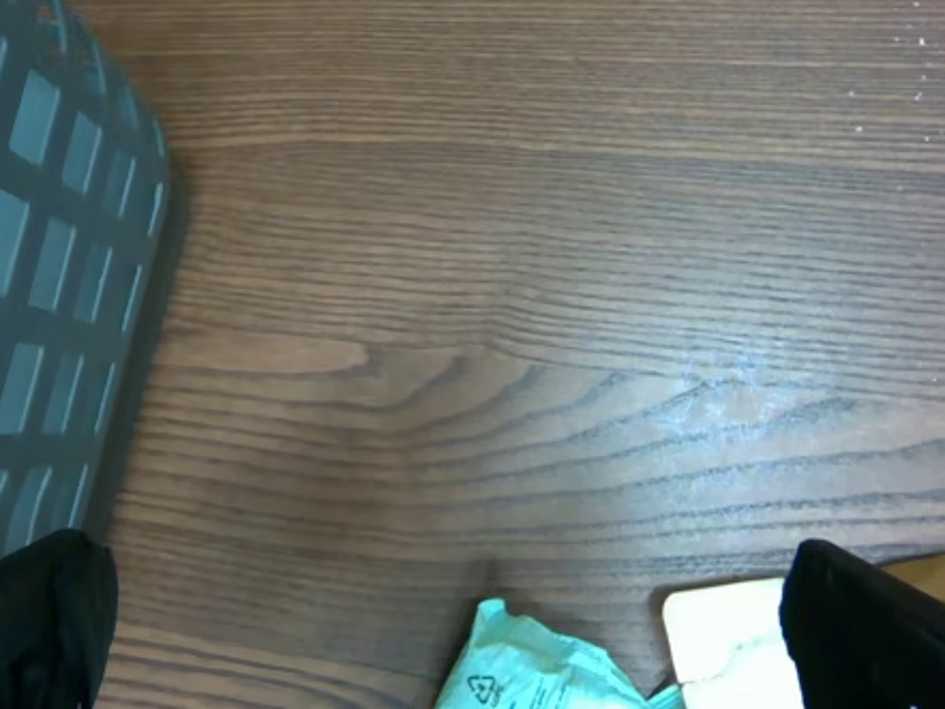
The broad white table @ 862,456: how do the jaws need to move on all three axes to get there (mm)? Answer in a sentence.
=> I don't see any broad white table in this image.
